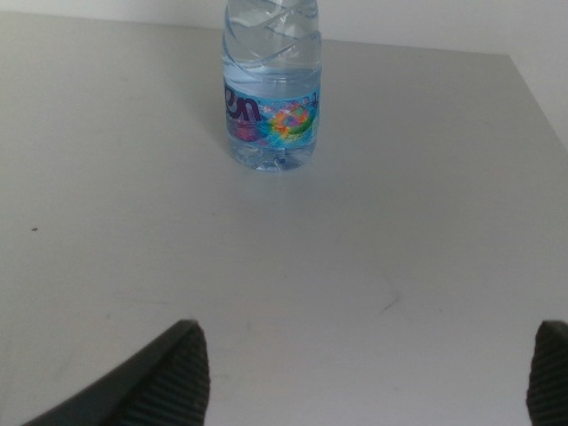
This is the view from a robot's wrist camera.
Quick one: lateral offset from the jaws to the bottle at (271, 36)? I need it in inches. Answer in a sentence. For the fingers to line up with the bottle, the hand should shift 2.0 inches to the left.
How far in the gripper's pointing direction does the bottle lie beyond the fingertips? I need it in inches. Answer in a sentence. Moving straight along its axis, the tool tip reaches the level of the bottle after 9.4 inches.
